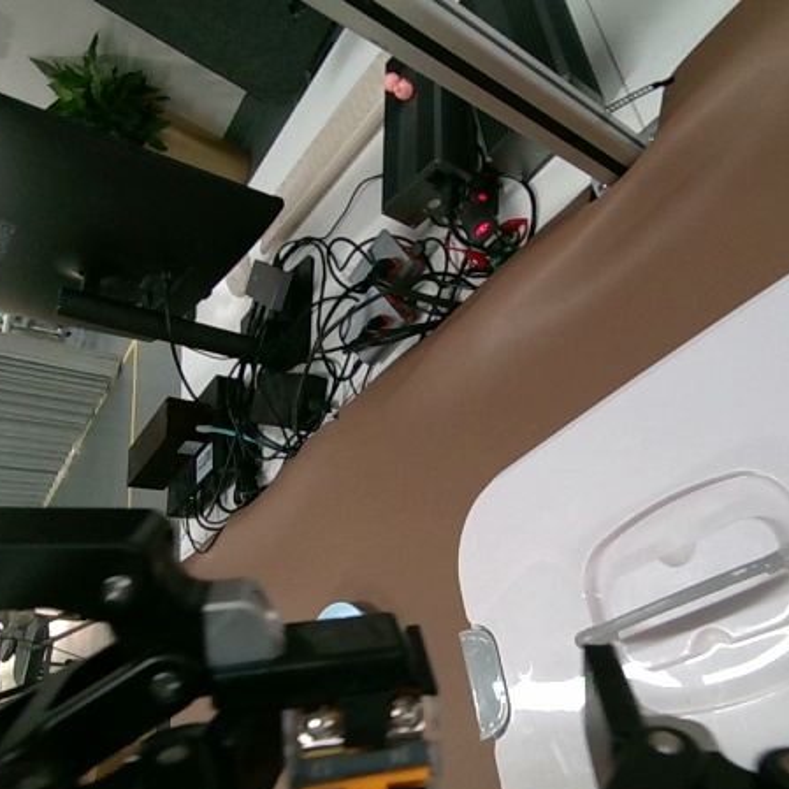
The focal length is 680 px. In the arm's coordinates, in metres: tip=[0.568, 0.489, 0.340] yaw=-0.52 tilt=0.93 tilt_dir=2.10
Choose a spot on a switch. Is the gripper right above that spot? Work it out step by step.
Switch: at (357, 781)
Spot straight below the gripper: (439, 672)
Gap right in the picture ~ 0.007 m (as if seen from straight overhead; perspective puts the point's pixel left of the landing spot)
Gap up in the picture ~ -0.020 m
Picture right, in the arm's axes = (cos(yaw), sin(yaw)) = (cos(-0.52), sin(-0.52)) = (0.868, -0.497)
Picture up, in the arm's axes = (-sin(yaw), cos(yaw)) = (0.497, 0.868)
Move = gap right * picture right + gap up * picture up = 0.007 * (0.868, -0.497) + (-0.020) * (0.497, 0.868) = (-0.004, -0.021) m
New position = tip + move = (0.568, 0.489) + (-0.004, -0.021) = (0.564, 0.468) m
Length of the move = sqrt((-0.004)**2 + (-0.021)**2) = 0.021 m
Lined up (within 0.02 m)? 0.021 >= 0.02, so no
